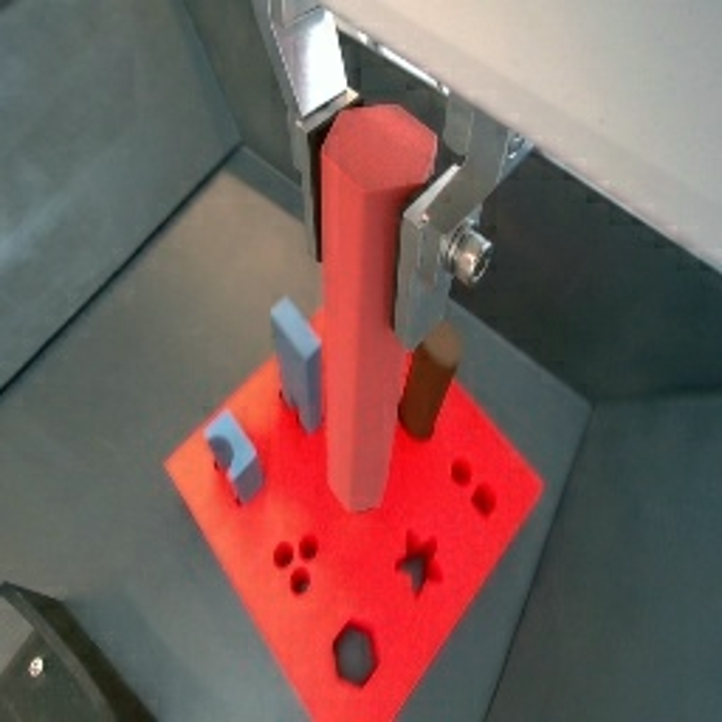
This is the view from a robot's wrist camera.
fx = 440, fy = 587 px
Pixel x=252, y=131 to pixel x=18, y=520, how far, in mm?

I get 410 millimetres.

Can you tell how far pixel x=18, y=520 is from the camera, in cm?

39 centimetres or so.

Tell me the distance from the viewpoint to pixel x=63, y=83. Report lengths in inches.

18 inches, roughly.

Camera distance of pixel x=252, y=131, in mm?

Roughly 565 millimetres.

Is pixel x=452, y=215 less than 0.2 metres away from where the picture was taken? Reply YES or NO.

YES

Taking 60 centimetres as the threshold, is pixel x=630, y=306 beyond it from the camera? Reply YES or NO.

NO

